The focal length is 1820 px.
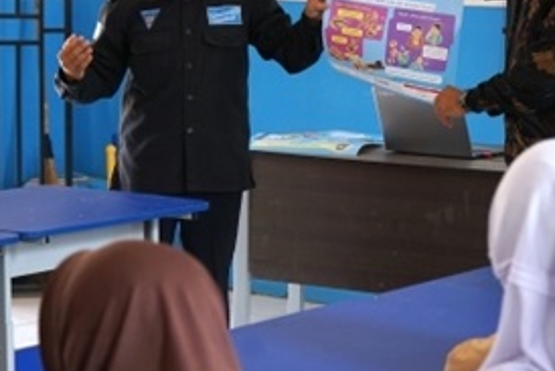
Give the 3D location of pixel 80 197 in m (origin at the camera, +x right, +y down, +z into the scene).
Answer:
(-0.54, 0.03, 4.99)

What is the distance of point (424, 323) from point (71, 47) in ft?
5.83

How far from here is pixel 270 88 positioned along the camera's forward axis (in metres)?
7.41

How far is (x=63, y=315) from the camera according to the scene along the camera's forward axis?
1.78 metres

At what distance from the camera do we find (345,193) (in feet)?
18.8

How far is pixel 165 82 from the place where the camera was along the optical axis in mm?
4928

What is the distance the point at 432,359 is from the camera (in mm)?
3133

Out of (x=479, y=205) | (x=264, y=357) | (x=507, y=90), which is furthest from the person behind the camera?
(x=479, y=205)

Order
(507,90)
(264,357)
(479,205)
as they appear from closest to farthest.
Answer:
1. (264,357)
2. (507,90)
3. (479,205)

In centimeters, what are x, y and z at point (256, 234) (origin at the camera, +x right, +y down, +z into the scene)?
(-7, 16, 599)

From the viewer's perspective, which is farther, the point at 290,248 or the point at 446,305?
the point at 290,248

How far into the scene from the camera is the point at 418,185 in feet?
18.2

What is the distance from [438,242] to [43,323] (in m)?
3.76

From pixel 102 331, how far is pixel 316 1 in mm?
3187

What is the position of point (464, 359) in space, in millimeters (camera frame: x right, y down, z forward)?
(297, 276, 2879)

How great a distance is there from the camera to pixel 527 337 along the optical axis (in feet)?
7.33

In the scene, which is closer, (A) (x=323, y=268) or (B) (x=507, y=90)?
(B) (x=507, y=90)

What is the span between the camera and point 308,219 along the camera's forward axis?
5.85 m

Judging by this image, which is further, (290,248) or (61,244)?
(290,248)

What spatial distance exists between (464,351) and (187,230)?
2.24 m

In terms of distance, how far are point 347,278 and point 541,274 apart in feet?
11.7

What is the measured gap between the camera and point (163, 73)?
16.2 feet

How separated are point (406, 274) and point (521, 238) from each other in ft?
11.2
